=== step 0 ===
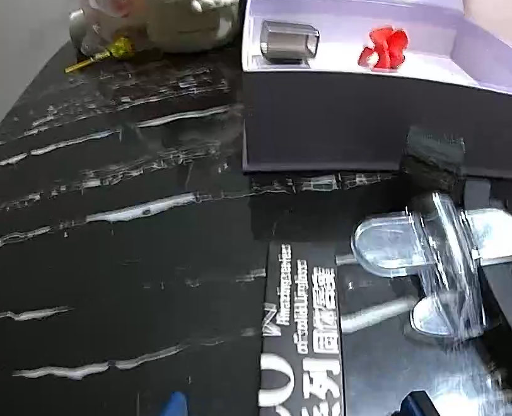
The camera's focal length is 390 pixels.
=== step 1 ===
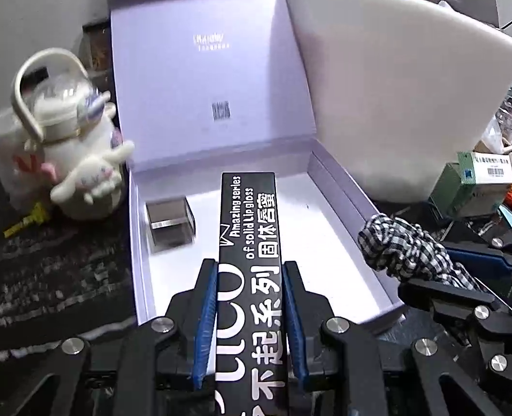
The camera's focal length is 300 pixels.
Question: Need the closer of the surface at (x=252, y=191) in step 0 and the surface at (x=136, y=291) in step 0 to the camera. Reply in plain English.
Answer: The surface at (x=136, y=291) in step 0 is the nearer one.

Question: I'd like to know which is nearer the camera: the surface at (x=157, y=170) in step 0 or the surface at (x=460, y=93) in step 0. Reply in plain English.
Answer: Should be the surface at (x=460, y=93) in step 0.

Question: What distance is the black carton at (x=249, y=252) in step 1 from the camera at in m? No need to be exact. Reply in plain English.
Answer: The black carton at (x=249, y=252) in step 1 sits about 0.12 m away.

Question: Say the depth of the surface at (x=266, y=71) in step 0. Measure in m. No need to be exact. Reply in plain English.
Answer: I'd say 0.18 m.

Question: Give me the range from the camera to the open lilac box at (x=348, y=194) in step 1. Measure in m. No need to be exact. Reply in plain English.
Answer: Estimated at 0.31 m.

